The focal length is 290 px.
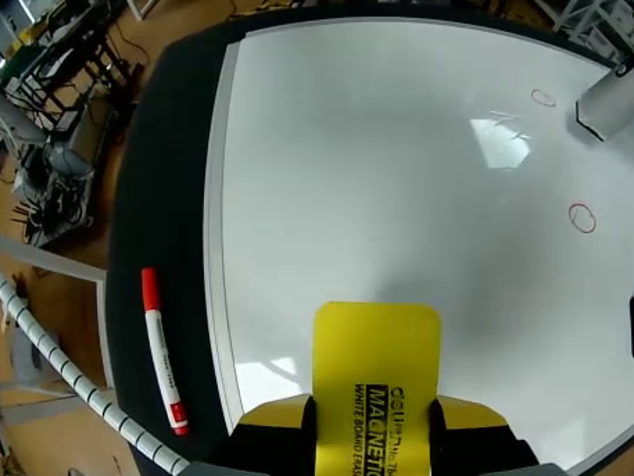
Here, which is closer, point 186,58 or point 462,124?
point 462,124

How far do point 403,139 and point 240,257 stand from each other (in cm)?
17.1

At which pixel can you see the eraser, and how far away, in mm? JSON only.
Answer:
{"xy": [375, 365], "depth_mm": 98}

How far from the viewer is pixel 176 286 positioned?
0.23m

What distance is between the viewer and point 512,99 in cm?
25.3

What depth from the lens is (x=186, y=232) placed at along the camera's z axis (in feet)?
0.80

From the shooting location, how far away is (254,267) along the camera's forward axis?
0.734ft

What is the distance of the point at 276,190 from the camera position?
0.24 metres

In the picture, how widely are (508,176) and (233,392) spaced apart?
0.987ft

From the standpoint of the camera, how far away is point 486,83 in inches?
10.30

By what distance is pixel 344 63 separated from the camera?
0.927 ft

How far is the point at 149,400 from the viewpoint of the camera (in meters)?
0.21

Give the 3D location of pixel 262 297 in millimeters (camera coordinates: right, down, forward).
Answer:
(-42, 44, 216)

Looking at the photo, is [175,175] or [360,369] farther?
[175,175]

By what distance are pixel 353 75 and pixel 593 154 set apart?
11.84 inches

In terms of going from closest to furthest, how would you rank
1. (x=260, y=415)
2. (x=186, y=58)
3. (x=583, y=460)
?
(x=260, y=415) < (x=583, y=460) < (x=186, y=58)

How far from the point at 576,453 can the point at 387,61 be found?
0.46 meters

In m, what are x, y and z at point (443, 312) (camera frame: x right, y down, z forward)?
(0.093, 0.055, 0.197)
